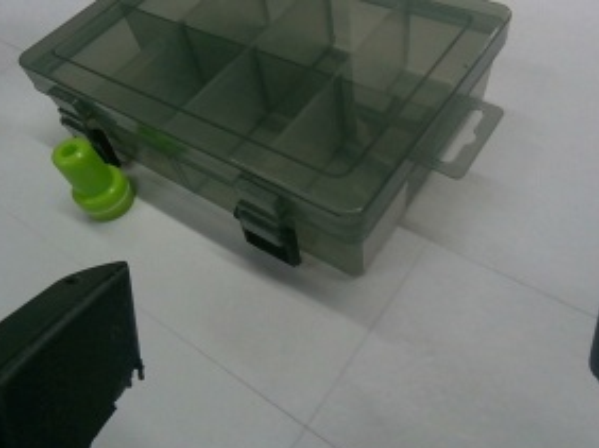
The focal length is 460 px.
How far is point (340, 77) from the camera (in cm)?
19.9
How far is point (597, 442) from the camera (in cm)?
15.3
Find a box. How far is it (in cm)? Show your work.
Position in the image: (328, 111)
Edges: (86, 136), (487, 136)
Size in the image = 487 - 86 = 401 px
Real size: about 18.4 cm
Distance = focal length * real size / size in the image = 460 * 18.4 / 401 = 21.1 cm
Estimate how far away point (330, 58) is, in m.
0.27
